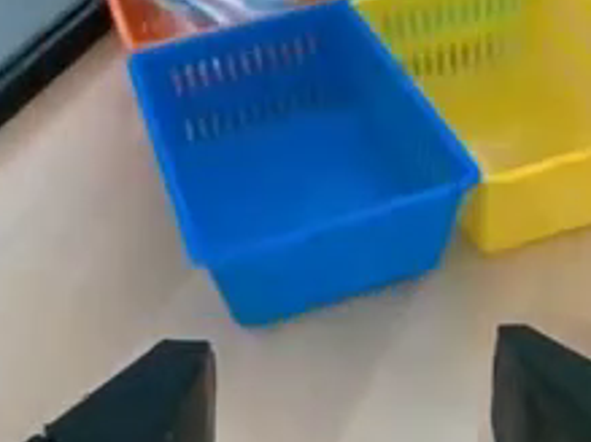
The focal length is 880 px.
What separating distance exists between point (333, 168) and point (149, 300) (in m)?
0.113

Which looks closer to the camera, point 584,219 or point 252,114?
point 584,219

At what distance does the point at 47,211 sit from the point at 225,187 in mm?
90

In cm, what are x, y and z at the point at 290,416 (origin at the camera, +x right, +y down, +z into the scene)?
(-0.2, 7.4, 33.3)

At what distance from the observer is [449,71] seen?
0.473 meters

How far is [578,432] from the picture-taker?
8.2 centimetres

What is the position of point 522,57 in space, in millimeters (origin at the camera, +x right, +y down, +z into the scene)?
(123, -89, 479)

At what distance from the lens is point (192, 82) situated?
1.423 feet

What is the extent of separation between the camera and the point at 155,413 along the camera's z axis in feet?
0.260

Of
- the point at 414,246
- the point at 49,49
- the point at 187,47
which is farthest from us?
the point at 49,49

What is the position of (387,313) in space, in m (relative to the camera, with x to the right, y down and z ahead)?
(0.038, 0.039, 0.365)

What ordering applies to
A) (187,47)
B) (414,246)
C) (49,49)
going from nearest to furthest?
(414,246) → (187,47) → (49,49)

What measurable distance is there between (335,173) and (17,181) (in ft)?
0.542

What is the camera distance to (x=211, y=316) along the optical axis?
0.372 m

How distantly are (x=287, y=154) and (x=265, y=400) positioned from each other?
0.475 ft

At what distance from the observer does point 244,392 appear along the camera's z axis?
342 mm

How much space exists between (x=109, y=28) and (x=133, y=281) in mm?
224

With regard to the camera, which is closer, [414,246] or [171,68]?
[414,246]

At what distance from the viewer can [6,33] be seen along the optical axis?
226.9cm

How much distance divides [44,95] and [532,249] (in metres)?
0.291

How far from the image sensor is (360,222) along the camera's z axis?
326 mm

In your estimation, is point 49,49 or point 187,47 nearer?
point 187,47

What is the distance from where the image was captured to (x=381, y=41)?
1.337ft
